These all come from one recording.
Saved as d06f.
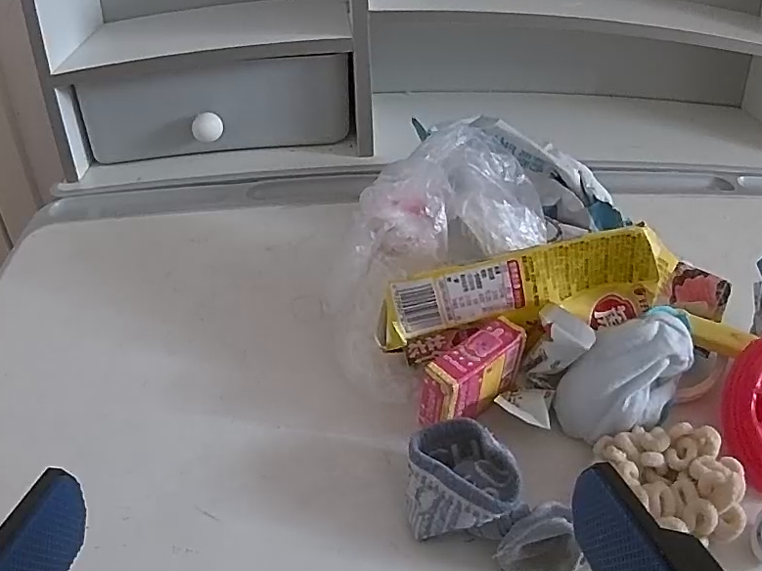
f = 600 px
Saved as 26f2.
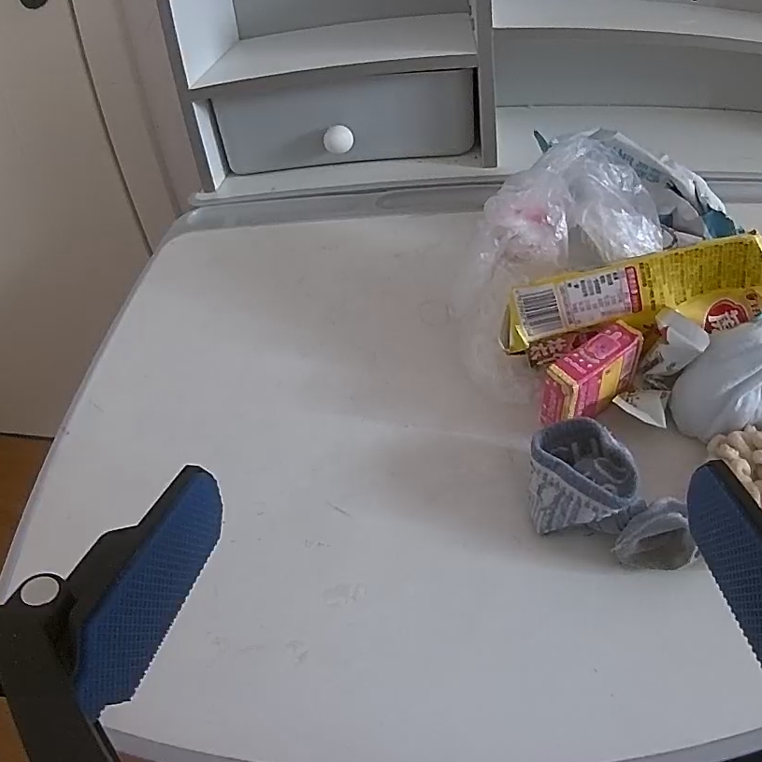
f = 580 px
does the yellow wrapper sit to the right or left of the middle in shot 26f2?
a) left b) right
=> b
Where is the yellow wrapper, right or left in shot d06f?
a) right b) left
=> a
